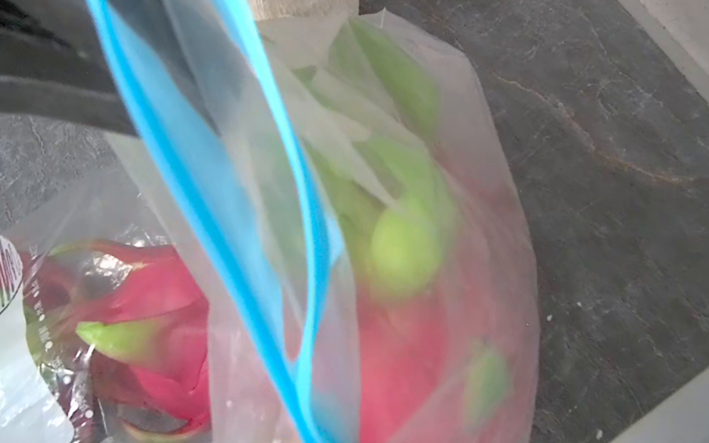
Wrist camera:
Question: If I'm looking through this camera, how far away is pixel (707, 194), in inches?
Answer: 15.5 in

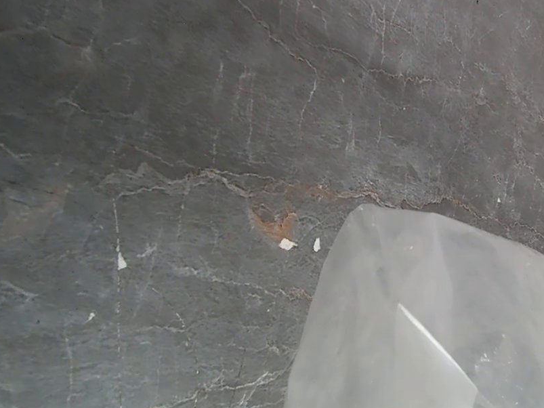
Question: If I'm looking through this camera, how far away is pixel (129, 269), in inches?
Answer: 6.3 in

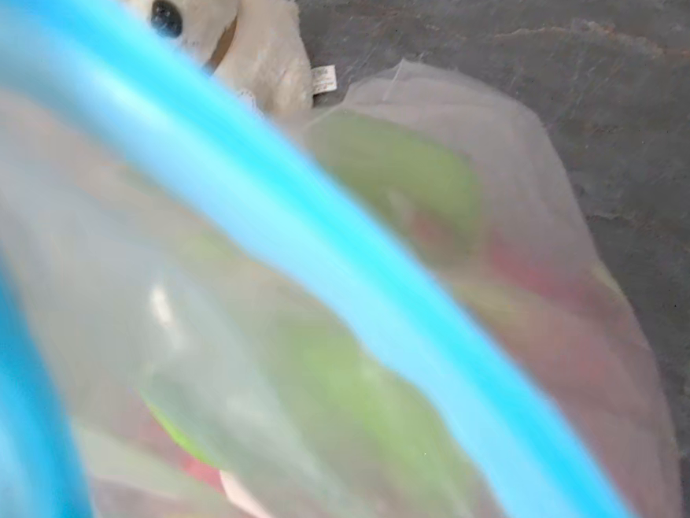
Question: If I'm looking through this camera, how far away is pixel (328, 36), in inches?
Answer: 19.3 in

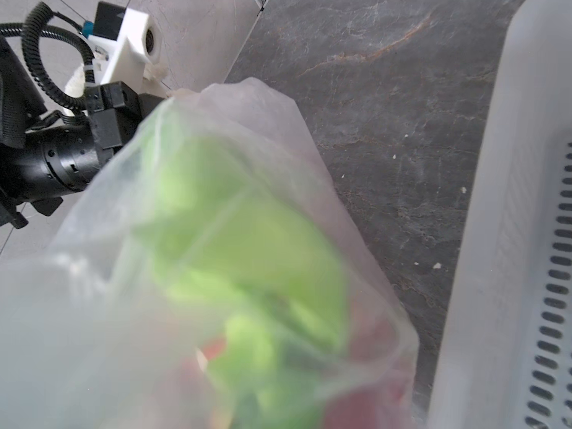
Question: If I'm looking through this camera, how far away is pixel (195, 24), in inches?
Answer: 20.3 in

